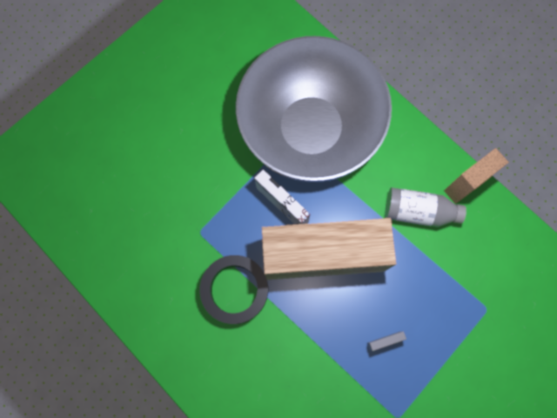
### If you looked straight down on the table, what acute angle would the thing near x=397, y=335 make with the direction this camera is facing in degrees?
~76 deg

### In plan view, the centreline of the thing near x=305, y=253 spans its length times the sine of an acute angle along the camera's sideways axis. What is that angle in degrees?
~90 deg

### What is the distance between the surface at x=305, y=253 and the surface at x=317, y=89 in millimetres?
~319 millimeters

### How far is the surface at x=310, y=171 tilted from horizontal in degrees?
~40 deg

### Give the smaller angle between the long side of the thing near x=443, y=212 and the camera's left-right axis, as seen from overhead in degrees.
~10 deg

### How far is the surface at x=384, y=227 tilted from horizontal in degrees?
~0 deg

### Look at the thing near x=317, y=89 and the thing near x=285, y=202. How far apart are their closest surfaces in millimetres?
~8 millimeters

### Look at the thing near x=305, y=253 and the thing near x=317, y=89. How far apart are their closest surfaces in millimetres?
~70 millimeters

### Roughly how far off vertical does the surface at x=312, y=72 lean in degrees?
~52 deg

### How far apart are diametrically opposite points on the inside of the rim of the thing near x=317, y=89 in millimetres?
~242 millimeters

